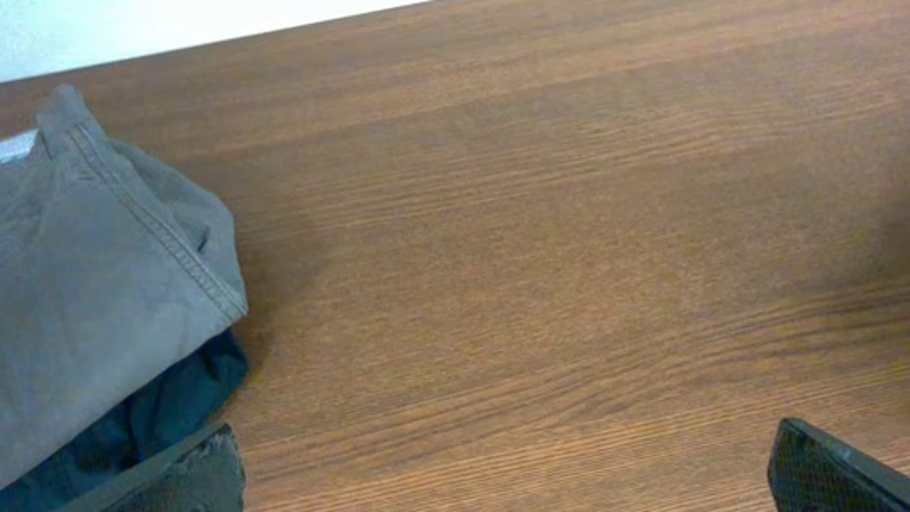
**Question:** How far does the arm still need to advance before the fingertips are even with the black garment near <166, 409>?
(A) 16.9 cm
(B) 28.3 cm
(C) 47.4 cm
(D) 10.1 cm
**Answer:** A

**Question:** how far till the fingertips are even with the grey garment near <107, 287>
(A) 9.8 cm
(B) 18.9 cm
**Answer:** B

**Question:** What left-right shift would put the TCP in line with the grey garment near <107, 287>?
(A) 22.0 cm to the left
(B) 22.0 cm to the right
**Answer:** A

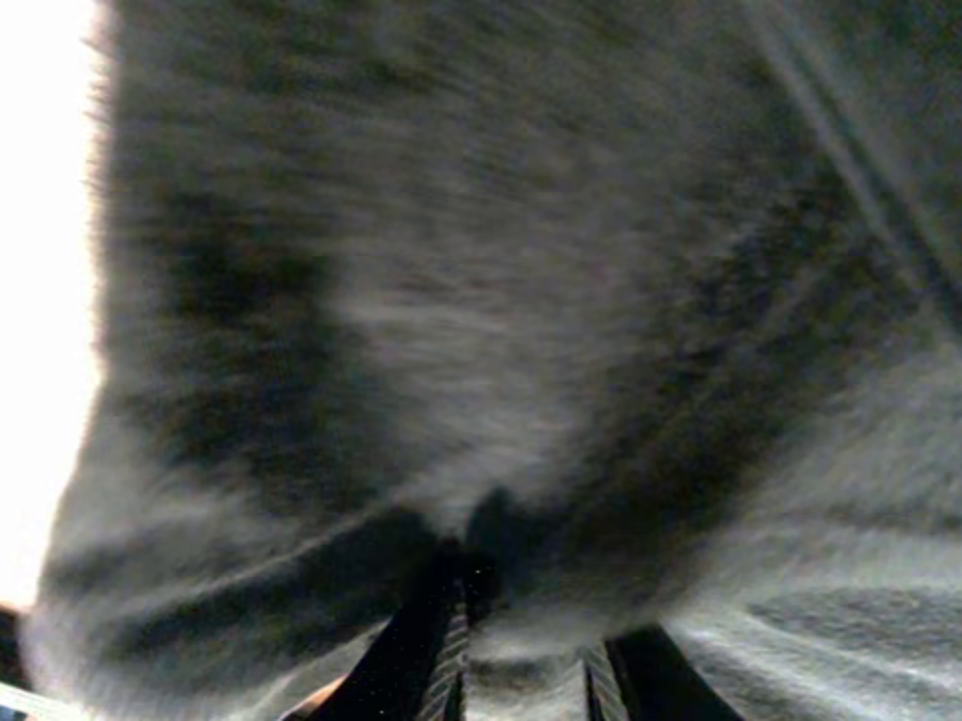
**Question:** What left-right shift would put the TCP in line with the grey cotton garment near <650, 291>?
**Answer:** 1.2 cm to the right

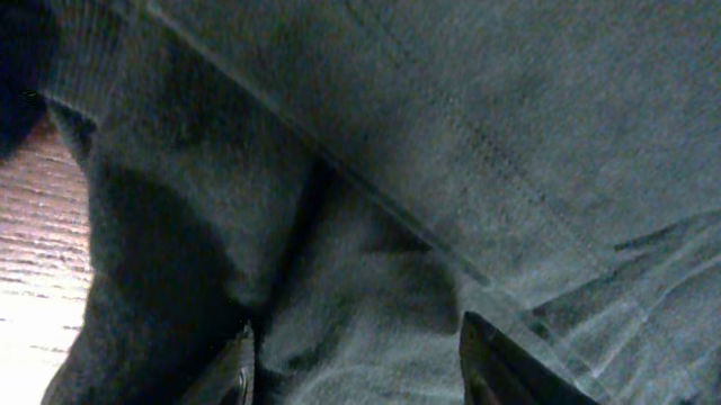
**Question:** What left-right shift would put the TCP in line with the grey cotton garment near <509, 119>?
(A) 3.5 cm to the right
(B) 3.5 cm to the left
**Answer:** A

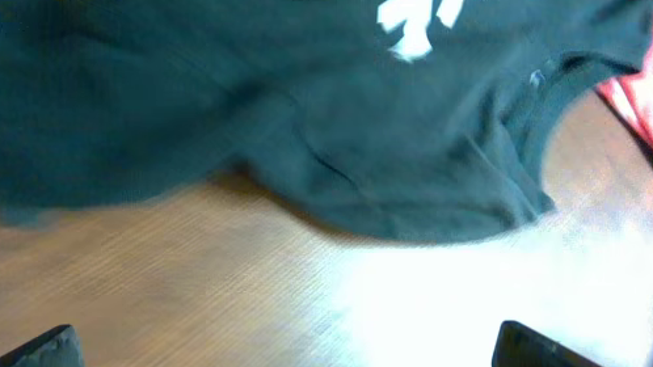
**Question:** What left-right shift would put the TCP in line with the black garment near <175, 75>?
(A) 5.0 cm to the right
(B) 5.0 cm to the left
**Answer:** B

